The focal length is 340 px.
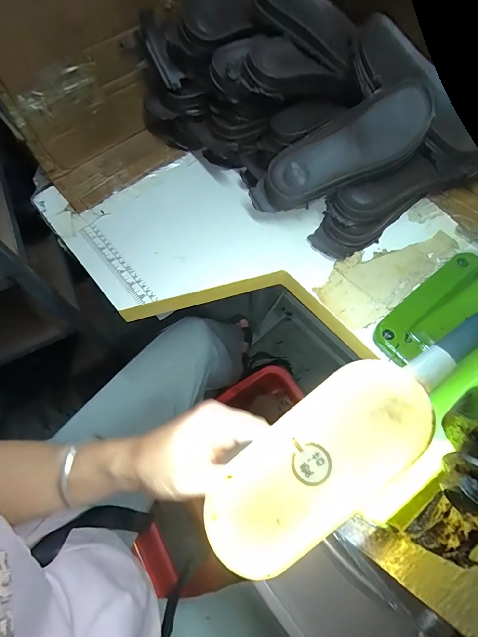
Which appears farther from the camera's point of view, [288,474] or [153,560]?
[153,560]

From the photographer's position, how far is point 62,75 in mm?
476

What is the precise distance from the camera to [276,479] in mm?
105

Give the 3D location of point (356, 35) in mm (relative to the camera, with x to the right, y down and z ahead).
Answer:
(170, -407, 482)

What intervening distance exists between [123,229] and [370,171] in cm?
35.0

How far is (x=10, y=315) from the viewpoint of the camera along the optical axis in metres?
0.66

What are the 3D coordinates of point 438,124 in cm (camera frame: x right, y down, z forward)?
(28.2, -27.6, 47.5)

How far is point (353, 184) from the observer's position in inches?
17.79

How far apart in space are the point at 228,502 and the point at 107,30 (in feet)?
2.05

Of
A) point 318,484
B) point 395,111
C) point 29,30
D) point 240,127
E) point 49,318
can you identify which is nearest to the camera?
point 318,484

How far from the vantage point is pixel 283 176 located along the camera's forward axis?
46.2cm

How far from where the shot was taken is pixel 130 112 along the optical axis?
0.54m

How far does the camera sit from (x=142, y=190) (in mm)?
514

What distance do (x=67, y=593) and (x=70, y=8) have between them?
1.962 feet

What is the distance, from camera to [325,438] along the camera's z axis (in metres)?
0.10

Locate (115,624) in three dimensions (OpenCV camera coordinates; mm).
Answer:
(-123, 307, 336)

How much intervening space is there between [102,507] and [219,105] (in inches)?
21.77

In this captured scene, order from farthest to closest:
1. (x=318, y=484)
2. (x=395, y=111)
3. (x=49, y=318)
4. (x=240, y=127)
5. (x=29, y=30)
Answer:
(x=49, y=318) > (x=240, y=127) > (x=395, y=111) > (x=29, y=30) > (x=318, y=484)

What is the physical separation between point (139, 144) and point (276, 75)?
0.761 ft

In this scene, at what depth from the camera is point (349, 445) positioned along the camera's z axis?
0.10 metres

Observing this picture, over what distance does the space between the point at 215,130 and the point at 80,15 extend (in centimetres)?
19.9

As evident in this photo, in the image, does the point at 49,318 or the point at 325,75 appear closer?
the point at 325,75
